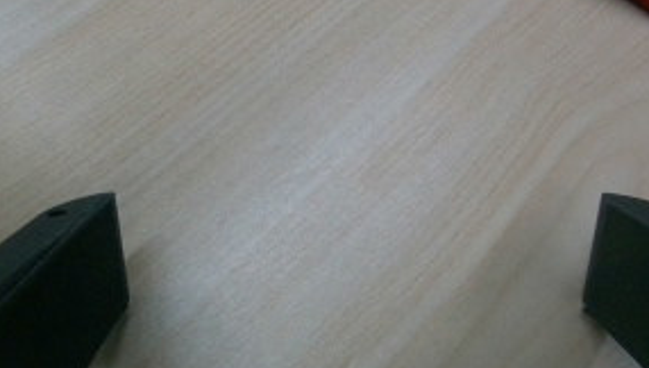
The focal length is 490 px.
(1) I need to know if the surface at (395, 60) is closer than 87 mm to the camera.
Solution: No.
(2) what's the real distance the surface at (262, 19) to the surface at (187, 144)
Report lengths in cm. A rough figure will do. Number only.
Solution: 4
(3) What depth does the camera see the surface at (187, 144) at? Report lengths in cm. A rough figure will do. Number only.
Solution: 11
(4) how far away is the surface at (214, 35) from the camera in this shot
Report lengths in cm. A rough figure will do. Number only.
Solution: 13
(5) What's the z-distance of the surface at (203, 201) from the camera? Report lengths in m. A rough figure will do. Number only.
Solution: 0.11
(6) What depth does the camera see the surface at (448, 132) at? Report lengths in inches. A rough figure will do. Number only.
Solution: 5
